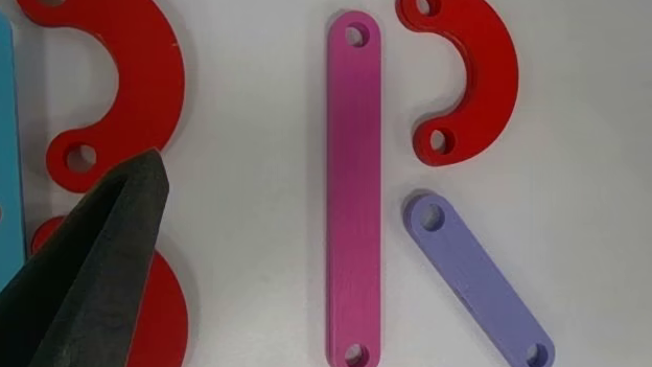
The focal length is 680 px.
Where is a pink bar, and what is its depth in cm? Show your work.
Pixel: (356, 39)
Opposite edges: (327, 195), (380, 195)
Size in the image = 380 - 327 = 53 px
Actual size ~ 1.9 cm
Distance = focal length * actual size / size in the image = 680 * 1.9 / 53 = 24.4 cm
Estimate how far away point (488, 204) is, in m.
0.264
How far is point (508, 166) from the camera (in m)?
0.267
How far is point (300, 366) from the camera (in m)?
0.238
